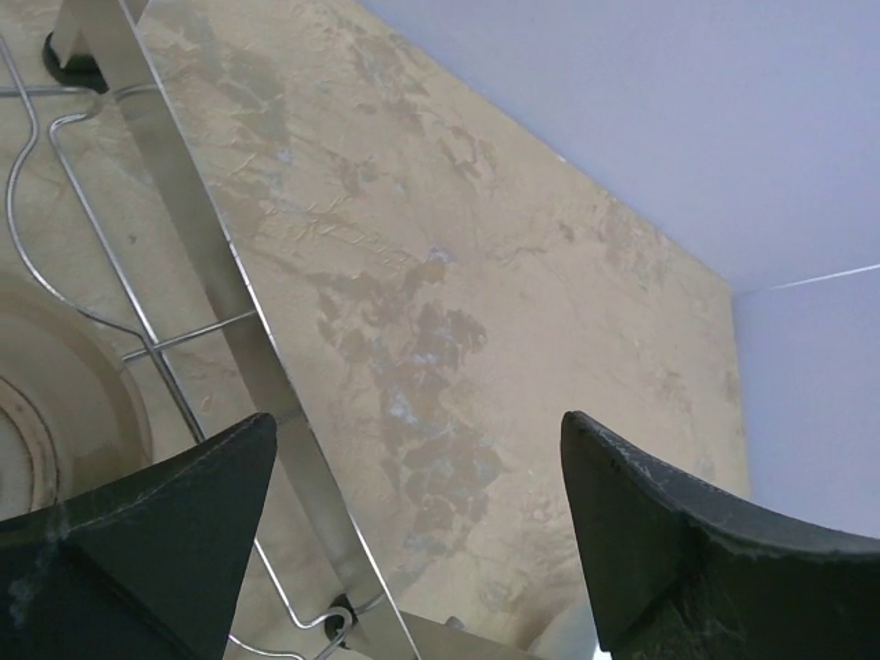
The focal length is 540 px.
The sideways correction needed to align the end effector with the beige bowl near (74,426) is 125 millimetres left.
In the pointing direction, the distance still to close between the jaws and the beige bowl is 23 millimetres.
